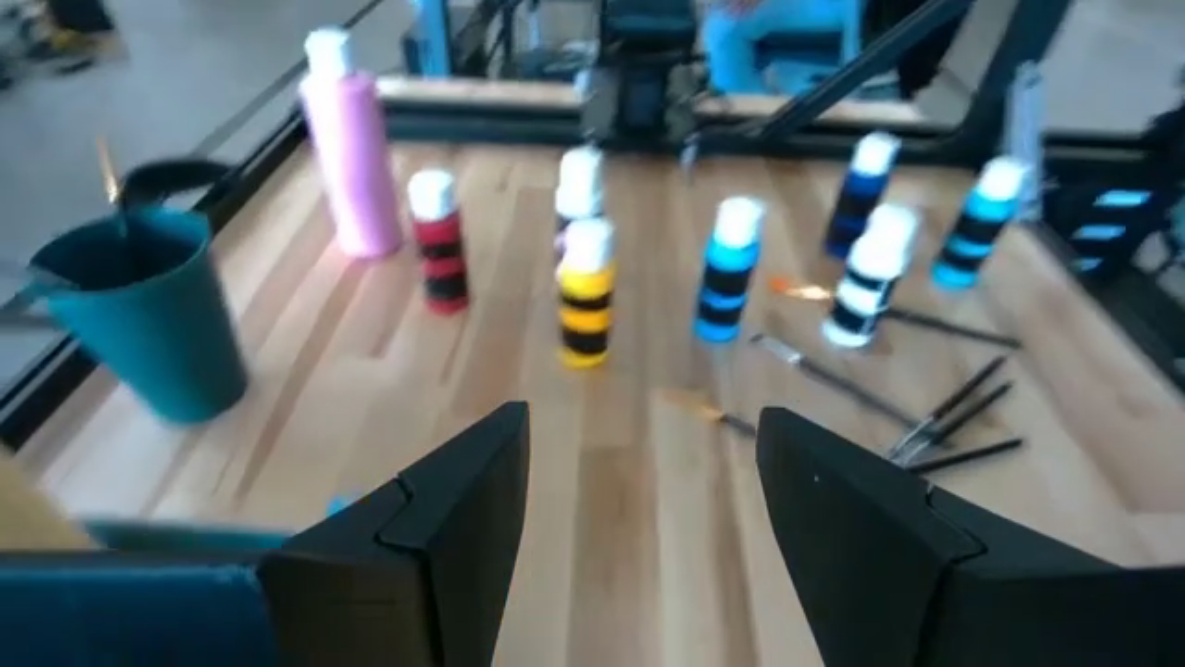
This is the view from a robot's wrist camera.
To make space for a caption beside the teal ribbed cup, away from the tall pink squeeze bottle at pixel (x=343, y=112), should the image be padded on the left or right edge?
left
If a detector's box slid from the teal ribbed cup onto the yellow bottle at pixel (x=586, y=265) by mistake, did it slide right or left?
right
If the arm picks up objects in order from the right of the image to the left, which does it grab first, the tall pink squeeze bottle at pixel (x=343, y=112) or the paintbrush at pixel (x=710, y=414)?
the paintbrush
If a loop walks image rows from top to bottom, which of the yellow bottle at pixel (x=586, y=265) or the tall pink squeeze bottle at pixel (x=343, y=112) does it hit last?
the yellow bottle
